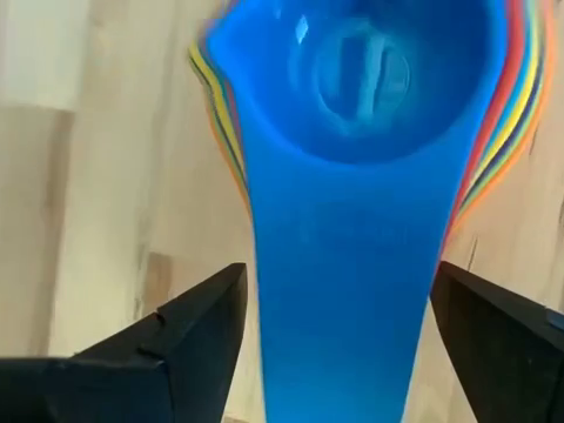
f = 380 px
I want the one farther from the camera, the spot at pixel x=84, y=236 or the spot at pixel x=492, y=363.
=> The spot at pixel x=84, y=236 lies farther out.
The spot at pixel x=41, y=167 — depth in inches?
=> Depth: 7.1 inches.
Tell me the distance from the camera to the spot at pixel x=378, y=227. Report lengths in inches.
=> Approximately 3.7 inches.
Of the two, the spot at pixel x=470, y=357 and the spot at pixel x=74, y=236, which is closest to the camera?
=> The nearer one is the spot at pixel x=470, y=357.
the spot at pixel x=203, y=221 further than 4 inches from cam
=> Yes
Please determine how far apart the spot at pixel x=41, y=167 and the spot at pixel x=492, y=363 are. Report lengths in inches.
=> approx 7.7 inches
